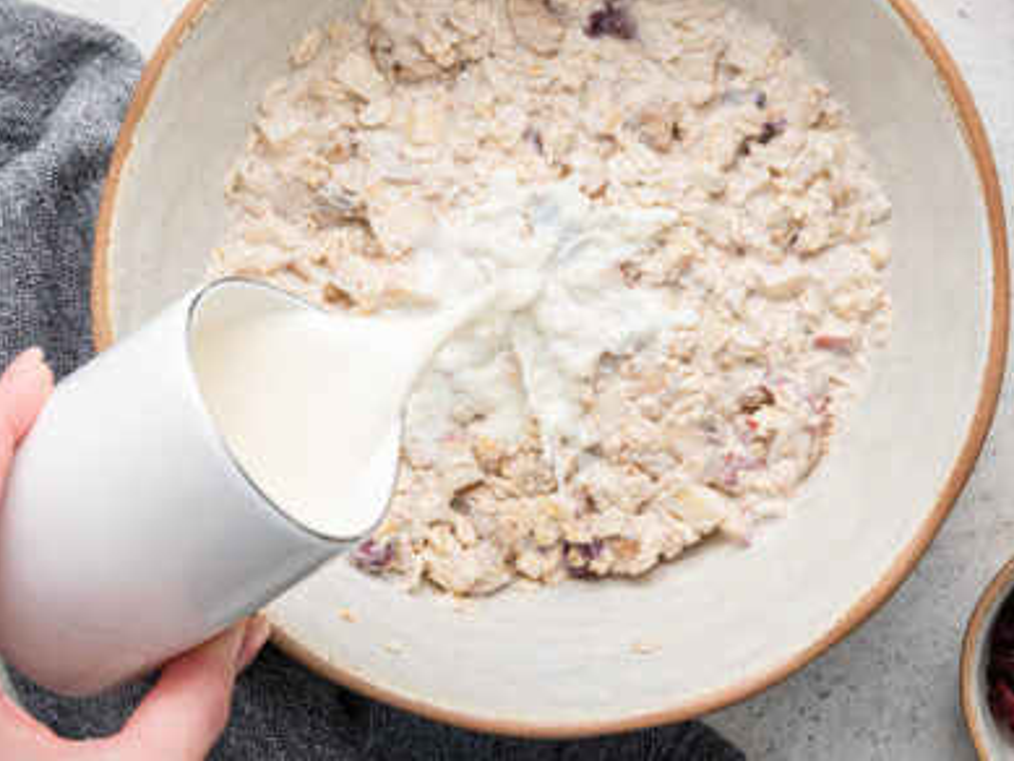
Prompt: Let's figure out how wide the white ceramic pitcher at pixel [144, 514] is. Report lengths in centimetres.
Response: Approx. 6.6 centimetres

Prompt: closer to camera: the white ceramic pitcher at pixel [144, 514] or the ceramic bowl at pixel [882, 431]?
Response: The white ceramic pitcher

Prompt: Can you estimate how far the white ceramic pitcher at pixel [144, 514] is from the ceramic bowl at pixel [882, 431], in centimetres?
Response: Approx. 22.8 centimetres

